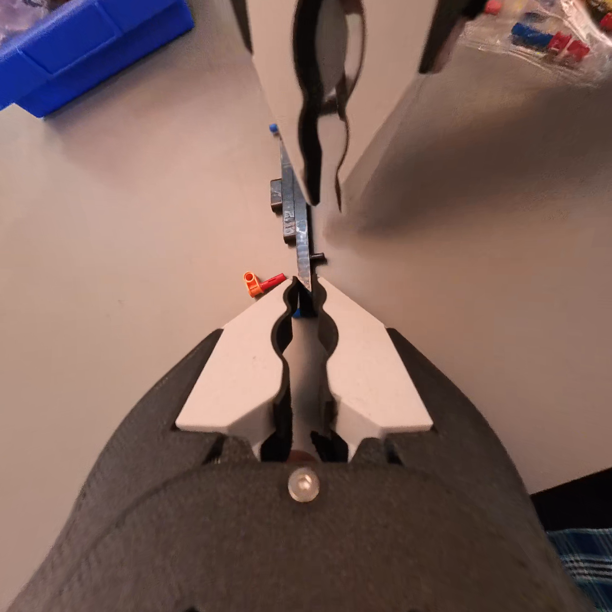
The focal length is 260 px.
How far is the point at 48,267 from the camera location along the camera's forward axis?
0.705 ft

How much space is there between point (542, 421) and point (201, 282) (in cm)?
19.9

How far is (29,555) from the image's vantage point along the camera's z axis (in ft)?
0.527

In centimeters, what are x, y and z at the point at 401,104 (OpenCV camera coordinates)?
(3.3, -7.0, 8.9)

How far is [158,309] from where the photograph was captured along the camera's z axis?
0.179 meters

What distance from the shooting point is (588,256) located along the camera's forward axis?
0.124 m

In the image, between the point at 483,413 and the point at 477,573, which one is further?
the point at 483,413

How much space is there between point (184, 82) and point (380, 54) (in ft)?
0.745

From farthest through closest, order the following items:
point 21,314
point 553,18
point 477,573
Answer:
point 21,314 → point 553,18 → point 477,573

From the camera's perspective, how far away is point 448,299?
0.135 m

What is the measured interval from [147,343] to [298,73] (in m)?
0.173

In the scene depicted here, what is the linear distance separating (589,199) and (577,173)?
0.052 ft

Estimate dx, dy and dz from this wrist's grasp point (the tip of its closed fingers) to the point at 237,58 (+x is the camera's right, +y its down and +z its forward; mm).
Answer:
(-58, -193, 64)

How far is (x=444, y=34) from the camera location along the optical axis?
72 millimetres

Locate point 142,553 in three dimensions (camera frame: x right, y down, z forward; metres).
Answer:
(-0.026, 0.040, 0.041)

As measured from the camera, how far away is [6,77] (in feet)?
0.712

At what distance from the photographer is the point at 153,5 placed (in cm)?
20.5

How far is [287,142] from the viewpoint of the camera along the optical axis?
0.380ft

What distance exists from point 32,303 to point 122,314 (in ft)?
0.313

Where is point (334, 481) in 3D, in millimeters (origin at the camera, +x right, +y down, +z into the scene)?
(6, 34, 49)

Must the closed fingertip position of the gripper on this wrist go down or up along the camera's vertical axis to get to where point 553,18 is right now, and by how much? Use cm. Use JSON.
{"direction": "up", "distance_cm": 15.6}

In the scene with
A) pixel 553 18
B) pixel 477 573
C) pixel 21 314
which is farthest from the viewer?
pixel 21 314

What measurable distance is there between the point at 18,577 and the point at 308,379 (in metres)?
0.220

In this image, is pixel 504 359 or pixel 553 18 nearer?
pixel 504 359

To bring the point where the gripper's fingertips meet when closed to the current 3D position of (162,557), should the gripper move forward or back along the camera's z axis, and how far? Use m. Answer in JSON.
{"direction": "back", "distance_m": 0.111}

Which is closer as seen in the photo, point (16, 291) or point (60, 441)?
point (60, 441)

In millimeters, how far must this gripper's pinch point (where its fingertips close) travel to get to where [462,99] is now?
148
